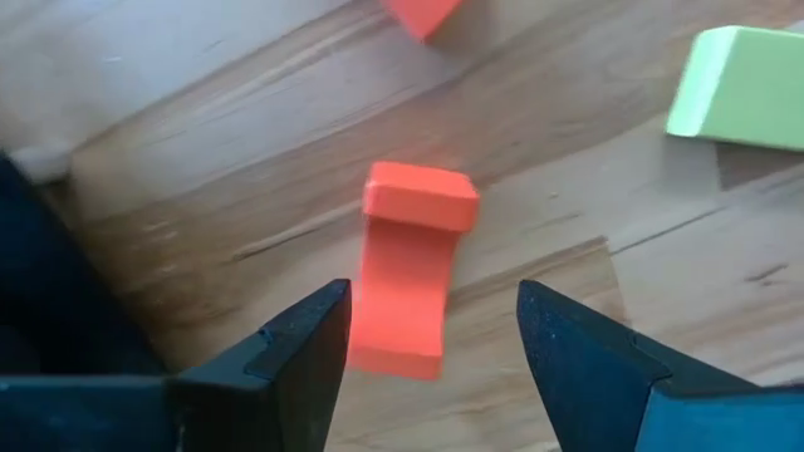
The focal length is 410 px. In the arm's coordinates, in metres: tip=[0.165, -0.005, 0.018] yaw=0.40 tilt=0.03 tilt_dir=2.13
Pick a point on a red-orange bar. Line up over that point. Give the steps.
Red-orange bar: pixel (408, 271)
Going straight down, the gripper lands at: (437, 271)
Error right in the picture ≈ -0.009 m
Error up in the picture ≈ -0.001 m
Picture right, in the arm's axes = (cos(yaw), sin(yaw)) = (cos(0.40), sin(0.40)) = (0.921, 0.389)
Picture up, in the arm's axes = (-sin(yaw), cos(yaw)) = (-0.389, 0.921)
Move = error right × picture right + error up × picture up = -0.009 × (0.921, 0.389) + (-0.001) × (-0.389, 0.921) = (-0.008, -0.004) m
Target = tip + move = (0.165, -0.005) + (-0.008, -0.004) = (0.157, -0.009) m
Length of the move = √((-0.008)² + (-0.004)²) = 0.009 m
Already lined up (within 0.02 m)? 0.009 < 0.02, so yes
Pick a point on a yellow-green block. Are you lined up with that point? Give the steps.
Yellow-green block: pixel (743, 86)
Going straight down, the gripper lands at: (437, 271)
Error right in the picture ≈ 0.083 m
Error up in the picture ≈ 0.055 m
Picture right, in the arm's axes = (cos(yaw), sin(yaw)) = (cos(0.40), sin(0.40)) = (0.921, 0.389)
Picture up, in the arm's axes = (-sin(yaw), cos(yaw)) = (-0.389, 0.921)
Move = error right × picture right + error up × picture up = 0.083 × (0.921, 0.389) + 0.055 × (-0.389, 0.921) = (0.055, 0.083) m
Target = tip + move = (0.165, -0.005) + (0.055, 0.083) = (0.220, 0.078) m
Length of the move = √(0.055² + 0.083²) = 0.100 m
Lined up (within 0.02 m)? 0.100 ≥ 0.02, so no
